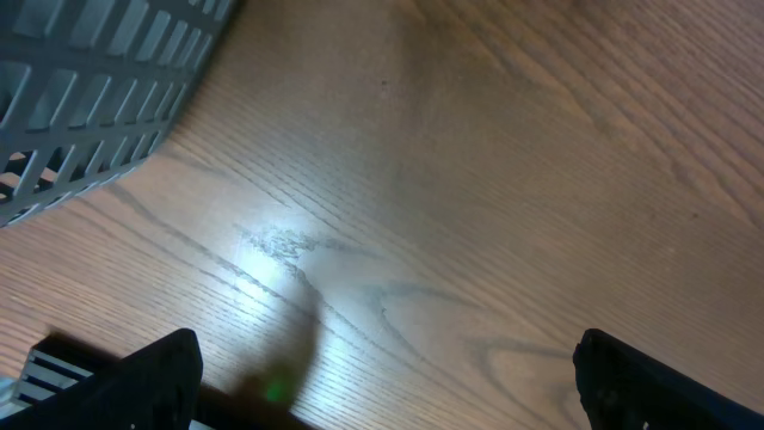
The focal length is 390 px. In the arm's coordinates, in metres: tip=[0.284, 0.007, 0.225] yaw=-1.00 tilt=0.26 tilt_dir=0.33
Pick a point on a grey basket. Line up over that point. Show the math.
Grey basket: pixel (104, 57)
Going straight down, the gripper lands at: (366, 198)
Gap right in the picture ≈ -0.111 m
Gap up in the picture ≈ 0.083 m
Picture right, in the arm's axes = (cos(yaw), sin(yaw)) = (cos(-1.00), sin(-1.00)) = (0.540, -0.841)
Picture up, in the arm's axes = (-sin(yaw), cos(yaw)) = (0.841, 0.540)
Move = gap right × picture right + gap up × picture up = -0.111 × (0.540, -0.841) + 0.083 × (0.841, 0.540) = (0.010, 0.138) m
Goal = tip + move = (0.284, 0.007) + (0.010, 0.138) = (0.294, 0.145) m
Distance to move = √(0.010² + 0.138²) = 0.138 m
Lined up already (within 0.02 m)? 0.138 ≥ 0.02, so no
